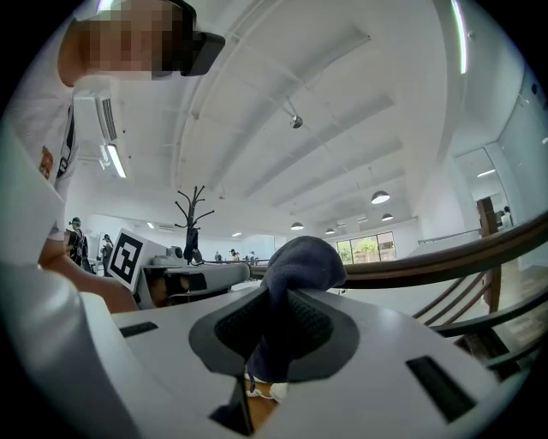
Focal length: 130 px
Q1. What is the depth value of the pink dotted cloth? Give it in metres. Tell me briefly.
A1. This photo doesn't show any pink dotted cloth.

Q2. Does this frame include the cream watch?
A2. Nope.

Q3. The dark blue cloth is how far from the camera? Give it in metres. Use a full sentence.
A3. The distance between the camera and the dark blue cloth comes out to 0.11 meters.

